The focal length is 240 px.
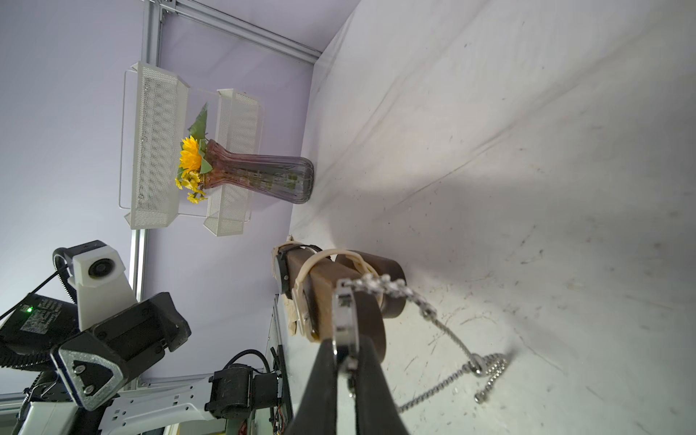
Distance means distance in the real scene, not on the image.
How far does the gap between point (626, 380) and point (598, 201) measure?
0.063 metres

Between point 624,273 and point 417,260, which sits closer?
point 624,273

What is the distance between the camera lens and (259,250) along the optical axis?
2.620ft

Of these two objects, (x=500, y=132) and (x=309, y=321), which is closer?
(x=500, y=132)

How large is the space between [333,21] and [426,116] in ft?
1.494

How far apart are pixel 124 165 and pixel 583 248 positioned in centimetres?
83.5

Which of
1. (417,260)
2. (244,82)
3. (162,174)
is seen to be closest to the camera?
(417,260)

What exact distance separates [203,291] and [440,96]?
2.773ft

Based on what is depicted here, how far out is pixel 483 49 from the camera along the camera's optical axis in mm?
162

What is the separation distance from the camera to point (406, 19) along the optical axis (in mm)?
257

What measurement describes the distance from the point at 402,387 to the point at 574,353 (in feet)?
0.432

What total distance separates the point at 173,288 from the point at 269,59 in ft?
2.259

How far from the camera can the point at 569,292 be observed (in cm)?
10.6

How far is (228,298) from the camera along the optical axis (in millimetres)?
809

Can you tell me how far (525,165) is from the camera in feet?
0.425

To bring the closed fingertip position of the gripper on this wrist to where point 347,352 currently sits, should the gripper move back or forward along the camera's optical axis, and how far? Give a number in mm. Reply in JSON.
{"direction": "back", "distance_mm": 21}

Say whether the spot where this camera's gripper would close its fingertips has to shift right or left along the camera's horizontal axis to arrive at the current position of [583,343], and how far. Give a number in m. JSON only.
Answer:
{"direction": "right", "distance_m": 0.098}

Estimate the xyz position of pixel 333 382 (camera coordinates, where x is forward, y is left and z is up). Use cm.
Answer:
(7.2, 0.3, -4.7)

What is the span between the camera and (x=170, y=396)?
0.499 meters

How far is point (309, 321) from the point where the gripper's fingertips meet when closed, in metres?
0.077

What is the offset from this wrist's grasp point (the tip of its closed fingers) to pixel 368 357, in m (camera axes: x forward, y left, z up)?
(-0.015, -0.007, 0.006)

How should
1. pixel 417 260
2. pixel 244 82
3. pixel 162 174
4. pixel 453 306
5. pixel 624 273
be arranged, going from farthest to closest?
pixel 244 82
pixel 162 174
pixel 417 260
pixel 453 306
pixel 624 273

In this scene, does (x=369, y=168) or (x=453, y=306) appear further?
(x=369, y=168)

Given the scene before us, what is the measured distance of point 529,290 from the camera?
121mm

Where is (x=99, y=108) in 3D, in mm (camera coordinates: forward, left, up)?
(573, 574, 228)

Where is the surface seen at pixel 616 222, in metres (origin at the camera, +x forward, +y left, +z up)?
(0.095, -0.107, -0.004)

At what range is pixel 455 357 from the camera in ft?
0.512
